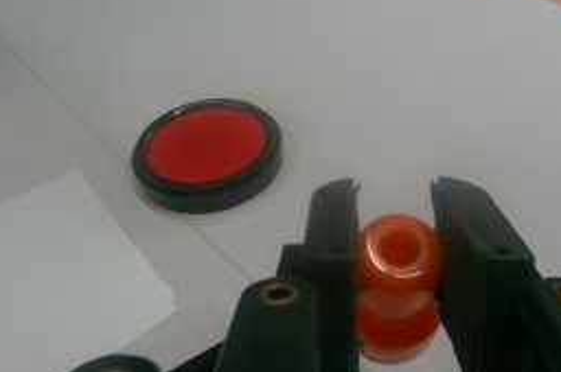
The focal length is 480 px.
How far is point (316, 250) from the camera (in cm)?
7.7
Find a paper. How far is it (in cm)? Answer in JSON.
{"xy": [27, 292], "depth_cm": 18.2}
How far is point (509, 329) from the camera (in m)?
0.076
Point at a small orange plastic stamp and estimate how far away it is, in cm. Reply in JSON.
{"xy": [397, 241], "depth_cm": 9.6}
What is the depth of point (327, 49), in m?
0.302
